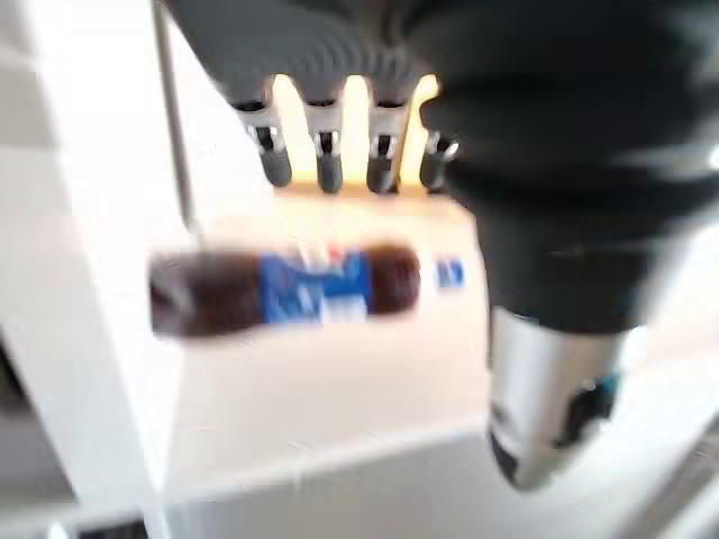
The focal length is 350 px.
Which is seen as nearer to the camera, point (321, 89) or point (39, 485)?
point (321, 89)

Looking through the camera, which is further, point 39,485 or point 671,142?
point 39,485

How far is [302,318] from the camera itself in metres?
0.19

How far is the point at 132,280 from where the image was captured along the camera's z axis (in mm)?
153

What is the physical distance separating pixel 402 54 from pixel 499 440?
9.2cm

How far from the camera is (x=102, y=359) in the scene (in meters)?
0.13

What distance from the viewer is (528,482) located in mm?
91

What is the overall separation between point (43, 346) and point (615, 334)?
171mm

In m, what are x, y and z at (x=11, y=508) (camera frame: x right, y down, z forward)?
(-0.159, 0.098, 0.155)

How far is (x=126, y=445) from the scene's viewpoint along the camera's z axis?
157 millimetres

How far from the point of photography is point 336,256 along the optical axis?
0.20m

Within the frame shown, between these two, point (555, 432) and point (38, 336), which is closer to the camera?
point (555, 432)

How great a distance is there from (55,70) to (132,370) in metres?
0.11

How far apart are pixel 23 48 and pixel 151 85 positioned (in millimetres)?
155

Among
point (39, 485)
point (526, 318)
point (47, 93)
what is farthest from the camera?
point (39, 485)

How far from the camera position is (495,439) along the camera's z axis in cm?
9.3

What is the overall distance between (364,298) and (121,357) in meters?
0.12

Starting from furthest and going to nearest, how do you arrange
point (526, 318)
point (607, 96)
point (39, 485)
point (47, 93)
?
point (39, 485)
point (47, 93)
point (526, 318)
point (607, 96)

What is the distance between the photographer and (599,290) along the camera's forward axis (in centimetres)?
6.0

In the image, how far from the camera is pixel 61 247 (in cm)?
11.4

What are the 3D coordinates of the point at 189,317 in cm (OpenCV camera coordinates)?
(-8.4, 1.3, 16.8)

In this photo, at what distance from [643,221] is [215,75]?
0.09 metres

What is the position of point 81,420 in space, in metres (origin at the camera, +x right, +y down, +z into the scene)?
(-0.115, 0.053, 0.143)
